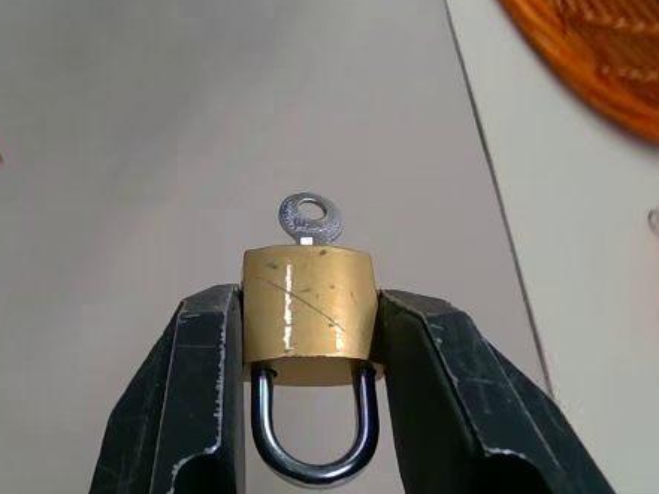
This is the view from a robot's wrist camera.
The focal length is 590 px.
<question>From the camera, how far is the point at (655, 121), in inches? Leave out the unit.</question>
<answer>14.7</answer>
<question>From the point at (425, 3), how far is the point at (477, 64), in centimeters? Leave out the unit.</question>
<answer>4.1</answer>
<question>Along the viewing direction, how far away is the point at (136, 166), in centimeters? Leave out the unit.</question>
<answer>17.8</answer>
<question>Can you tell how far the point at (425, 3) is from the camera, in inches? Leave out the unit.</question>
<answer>12.4</answer>
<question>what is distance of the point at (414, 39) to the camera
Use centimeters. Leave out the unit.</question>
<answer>29.8</answer>
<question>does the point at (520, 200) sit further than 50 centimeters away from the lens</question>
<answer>no</answer>
